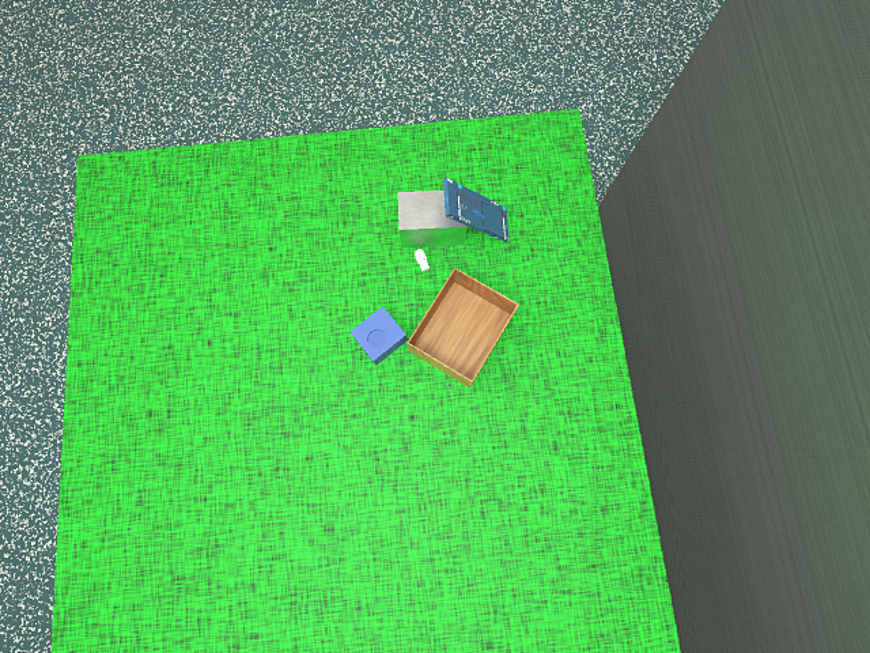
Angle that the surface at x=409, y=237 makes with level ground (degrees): 90 degrees
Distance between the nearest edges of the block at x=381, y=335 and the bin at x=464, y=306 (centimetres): 1.0 centimeters
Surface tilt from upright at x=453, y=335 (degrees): 90 degrees
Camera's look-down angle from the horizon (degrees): 76 degrees
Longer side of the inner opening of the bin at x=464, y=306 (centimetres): 12.6 centimeters
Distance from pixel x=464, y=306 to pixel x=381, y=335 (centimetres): 13.6 centimeters
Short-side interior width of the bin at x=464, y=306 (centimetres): 10.2 centimeters
